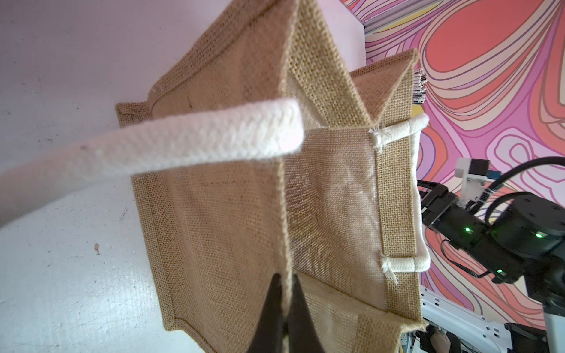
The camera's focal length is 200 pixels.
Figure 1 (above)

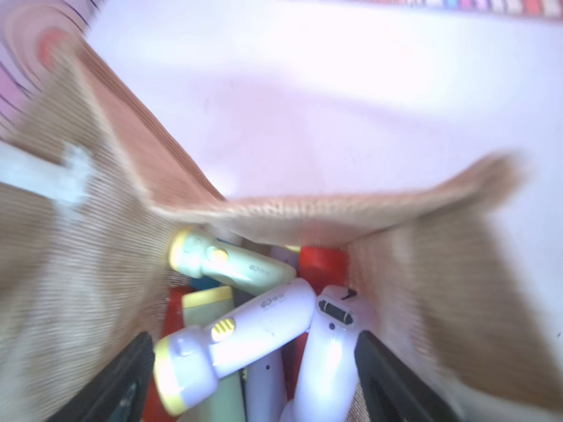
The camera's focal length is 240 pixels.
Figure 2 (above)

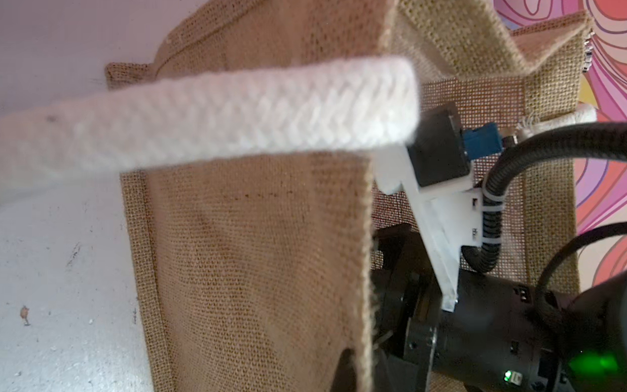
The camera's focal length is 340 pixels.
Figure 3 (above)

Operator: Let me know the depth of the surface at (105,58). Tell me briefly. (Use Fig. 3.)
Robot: Around 9.5 inches.
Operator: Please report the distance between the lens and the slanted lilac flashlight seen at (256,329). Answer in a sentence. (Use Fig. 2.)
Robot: It's about 6.8 inches away.
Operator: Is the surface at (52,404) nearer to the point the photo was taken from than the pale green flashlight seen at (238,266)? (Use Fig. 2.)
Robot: yes
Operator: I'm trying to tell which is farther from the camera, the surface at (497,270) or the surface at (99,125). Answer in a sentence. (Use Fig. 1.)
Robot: That's the surface at (497,270).
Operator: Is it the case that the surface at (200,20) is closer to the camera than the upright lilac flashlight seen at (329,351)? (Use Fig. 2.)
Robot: no
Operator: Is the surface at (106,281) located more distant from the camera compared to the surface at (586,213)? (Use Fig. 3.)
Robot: no
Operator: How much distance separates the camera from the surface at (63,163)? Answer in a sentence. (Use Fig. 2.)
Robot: The depth is 4.4 inches.
